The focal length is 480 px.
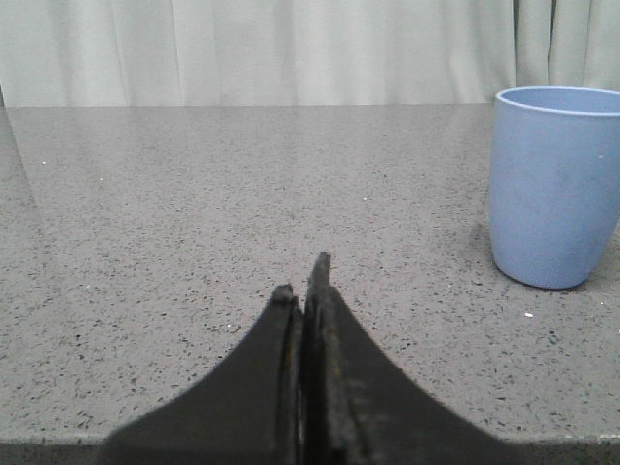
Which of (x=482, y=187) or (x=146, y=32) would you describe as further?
(x=146, y=32)

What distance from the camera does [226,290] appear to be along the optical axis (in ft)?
0.94

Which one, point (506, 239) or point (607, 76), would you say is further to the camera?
point (607, 76)

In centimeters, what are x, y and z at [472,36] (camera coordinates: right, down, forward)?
(24.6, -29.7, 71.6)

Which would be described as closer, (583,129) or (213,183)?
(583,129)

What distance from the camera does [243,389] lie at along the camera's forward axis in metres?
0.07

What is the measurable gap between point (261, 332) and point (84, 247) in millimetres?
288

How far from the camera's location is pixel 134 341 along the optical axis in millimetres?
245

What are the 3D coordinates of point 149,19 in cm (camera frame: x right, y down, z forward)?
(-23.7, -31.6, 69.9)

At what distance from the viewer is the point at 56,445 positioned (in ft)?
0.63

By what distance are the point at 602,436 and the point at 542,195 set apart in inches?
4.59

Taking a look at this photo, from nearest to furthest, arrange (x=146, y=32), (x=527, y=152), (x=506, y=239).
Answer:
1. (x=527, y=152)
2. (x=506, y=239)
3. (x=146, y=32)

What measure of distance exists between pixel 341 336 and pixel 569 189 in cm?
20.2

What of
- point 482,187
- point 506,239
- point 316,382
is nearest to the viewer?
point 316,382

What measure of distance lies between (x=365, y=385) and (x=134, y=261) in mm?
274

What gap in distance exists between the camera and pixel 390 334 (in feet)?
0.81

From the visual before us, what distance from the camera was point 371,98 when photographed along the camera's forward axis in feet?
2.49

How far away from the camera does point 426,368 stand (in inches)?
8.88

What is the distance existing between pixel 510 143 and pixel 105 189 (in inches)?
13.72

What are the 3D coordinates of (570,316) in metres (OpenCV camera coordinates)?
(0.139, 0.044, 0.259)

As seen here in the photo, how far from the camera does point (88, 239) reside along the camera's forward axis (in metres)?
0.35

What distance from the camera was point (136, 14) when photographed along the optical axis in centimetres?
69.7

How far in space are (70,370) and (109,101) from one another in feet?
2.08
